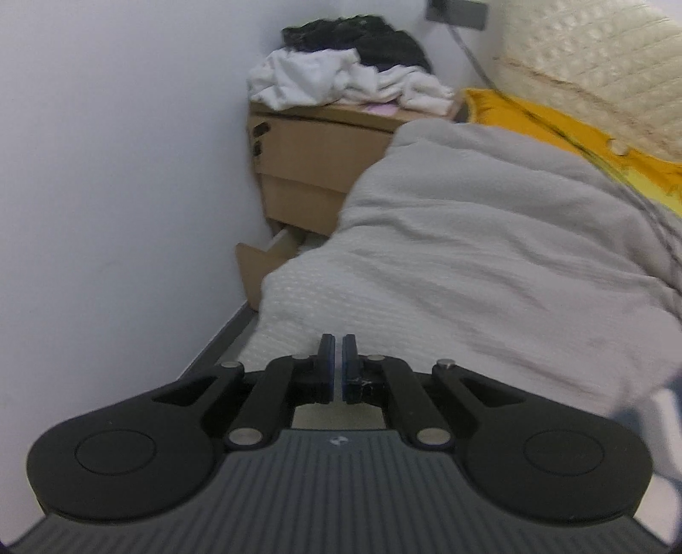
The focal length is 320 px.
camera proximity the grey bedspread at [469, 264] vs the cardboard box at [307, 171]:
grey bedspread
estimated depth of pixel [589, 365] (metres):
0.184
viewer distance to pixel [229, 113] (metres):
0.583
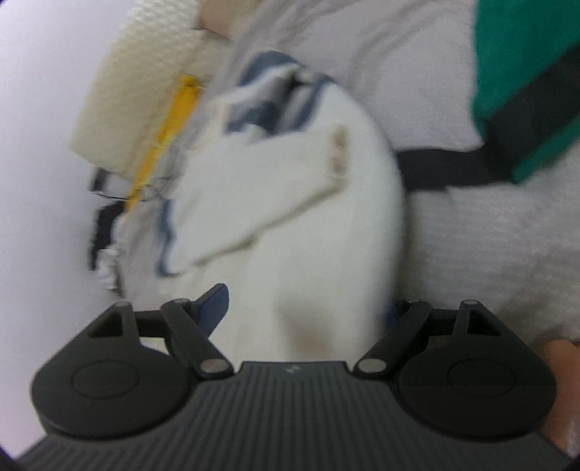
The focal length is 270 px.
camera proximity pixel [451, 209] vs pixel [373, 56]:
pixel [451, 209]
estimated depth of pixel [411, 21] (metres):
0.214
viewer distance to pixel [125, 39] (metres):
0.730
